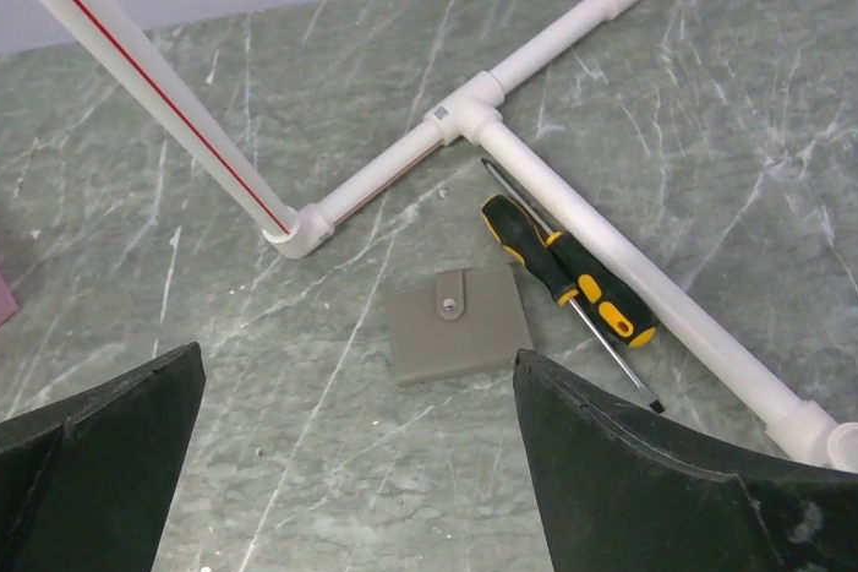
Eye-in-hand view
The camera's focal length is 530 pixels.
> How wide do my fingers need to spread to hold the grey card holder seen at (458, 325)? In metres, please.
about 0.103 m
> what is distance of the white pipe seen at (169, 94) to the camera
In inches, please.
about 11.0 in
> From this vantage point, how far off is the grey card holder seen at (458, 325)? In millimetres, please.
about 413 mm
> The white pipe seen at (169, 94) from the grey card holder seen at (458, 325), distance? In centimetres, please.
about 25.4 cm
